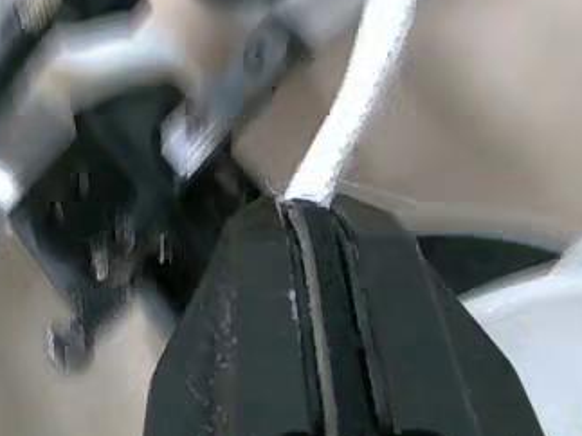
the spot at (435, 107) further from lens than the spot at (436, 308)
Yep
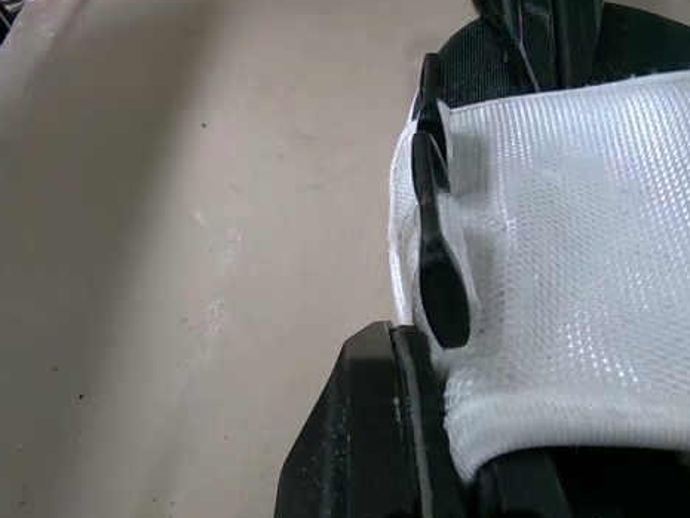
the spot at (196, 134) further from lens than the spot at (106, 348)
Yep
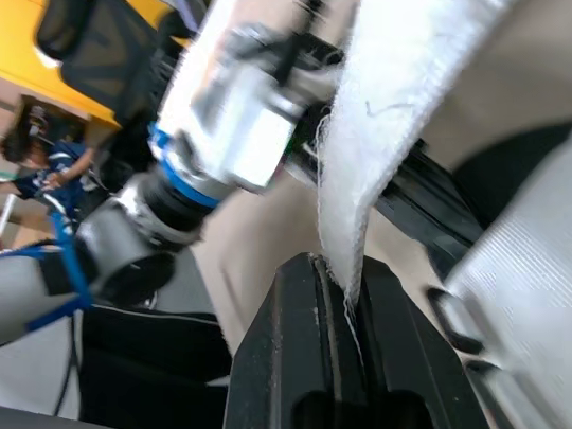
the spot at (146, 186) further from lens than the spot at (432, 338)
Yep
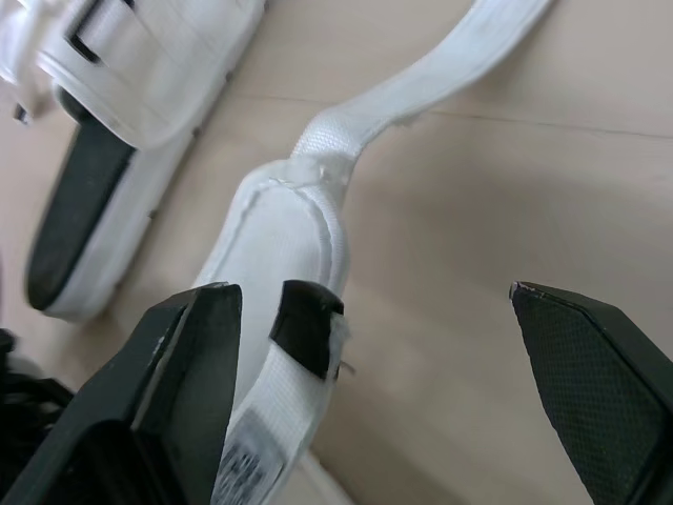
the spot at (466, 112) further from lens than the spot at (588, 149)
Yep
